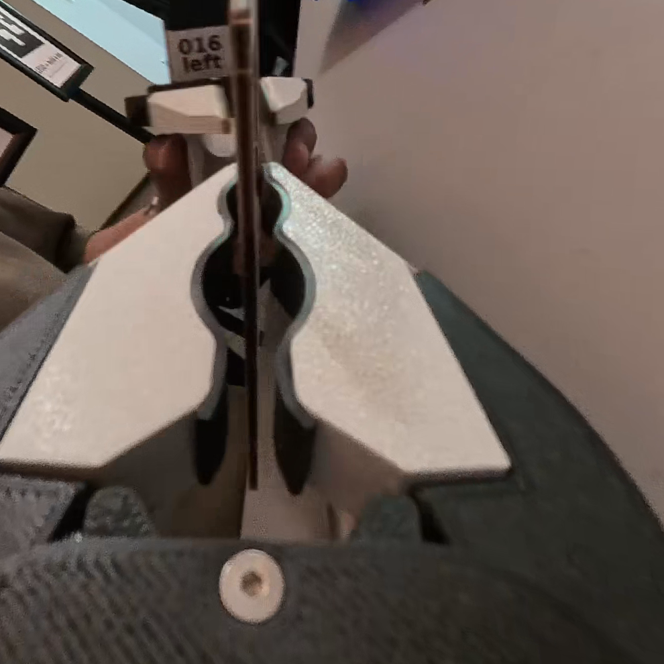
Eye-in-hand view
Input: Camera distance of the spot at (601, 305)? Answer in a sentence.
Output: From the viewpoint of this photo, the spot at (601, 305) is 18.3 cm away.
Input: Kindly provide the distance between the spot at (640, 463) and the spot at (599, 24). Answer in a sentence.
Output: From the spot at (640, 463) to the spot at (599, 24) it is 18.0 cm.
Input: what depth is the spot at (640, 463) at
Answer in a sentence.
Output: Along the camera's viewing axis, the spot at (640, 463) is 16.2 cm out.
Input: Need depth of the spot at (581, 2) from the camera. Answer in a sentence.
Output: In this image, the depth of the spot at (581, 2) is roughly 23.9 cm.
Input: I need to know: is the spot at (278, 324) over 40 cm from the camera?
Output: nope
